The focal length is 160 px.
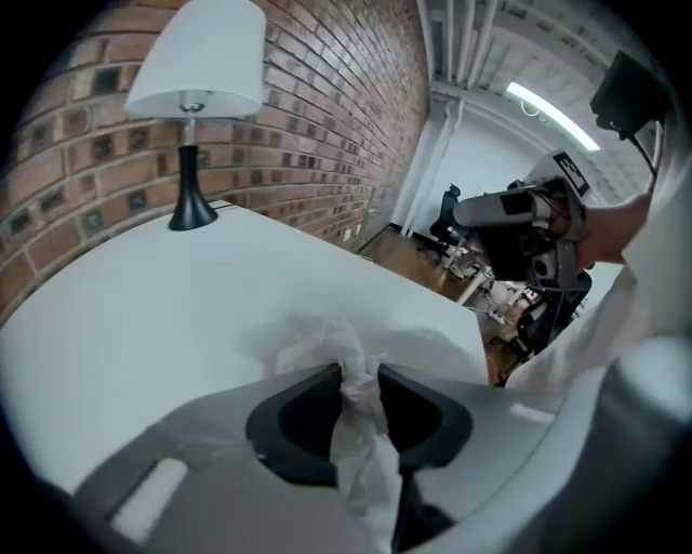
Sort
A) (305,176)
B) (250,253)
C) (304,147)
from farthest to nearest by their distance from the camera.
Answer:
(305,176) > (304,147) > (250,253)

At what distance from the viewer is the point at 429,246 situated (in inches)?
101.26

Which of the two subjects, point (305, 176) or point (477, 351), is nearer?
point (477, 351)

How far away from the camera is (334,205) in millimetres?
892

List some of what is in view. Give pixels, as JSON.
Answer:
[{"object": "crumpled white tissue", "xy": [325, 340]}, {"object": "lamp", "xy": [195, 99]}]

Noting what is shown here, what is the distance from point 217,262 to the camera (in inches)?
6.53

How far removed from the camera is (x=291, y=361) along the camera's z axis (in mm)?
110

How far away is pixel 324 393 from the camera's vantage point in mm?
80

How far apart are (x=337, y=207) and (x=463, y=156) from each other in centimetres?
256.4

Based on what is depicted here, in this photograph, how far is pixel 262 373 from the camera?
0.096 metres

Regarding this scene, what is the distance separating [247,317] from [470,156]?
328.4cm

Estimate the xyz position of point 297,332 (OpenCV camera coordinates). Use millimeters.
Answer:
(-43, 42, 130)

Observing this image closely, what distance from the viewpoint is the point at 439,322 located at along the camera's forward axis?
0.594 feet

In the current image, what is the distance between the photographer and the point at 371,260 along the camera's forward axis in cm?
176.3

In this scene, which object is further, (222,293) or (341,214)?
(341,214)

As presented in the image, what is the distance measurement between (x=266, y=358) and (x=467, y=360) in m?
0.194

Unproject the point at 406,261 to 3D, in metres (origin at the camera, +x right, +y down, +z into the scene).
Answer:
(0.705, -0.267, 1.968)

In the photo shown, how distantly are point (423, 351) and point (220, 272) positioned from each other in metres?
0.231
